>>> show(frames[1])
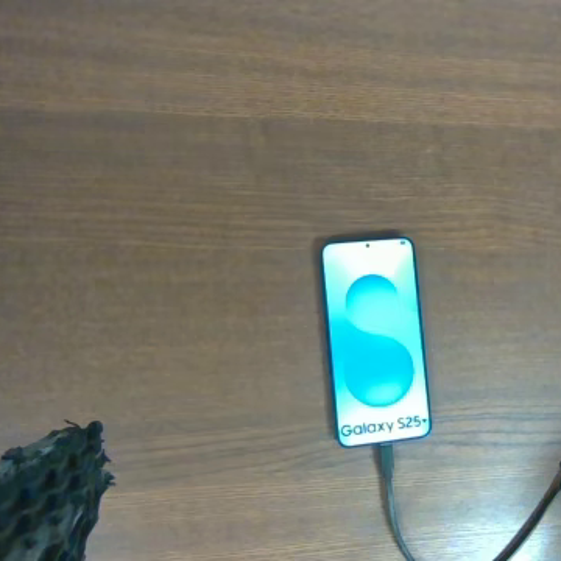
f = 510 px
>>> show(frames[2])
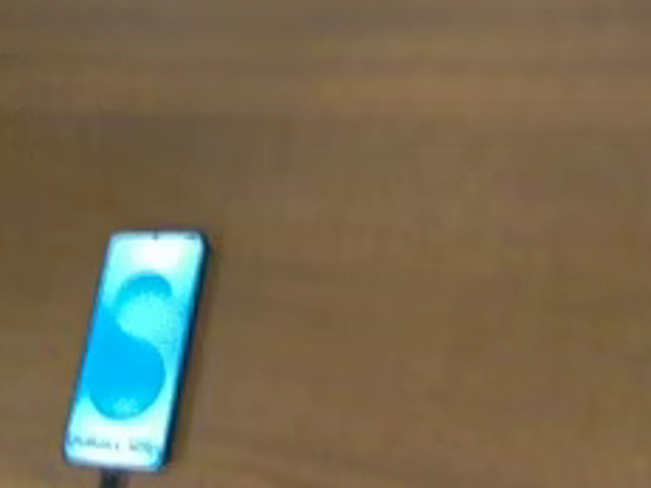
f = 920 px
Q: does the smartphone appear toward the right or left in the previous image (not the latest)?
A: right
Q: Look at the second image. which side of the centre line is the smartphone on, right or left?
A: left
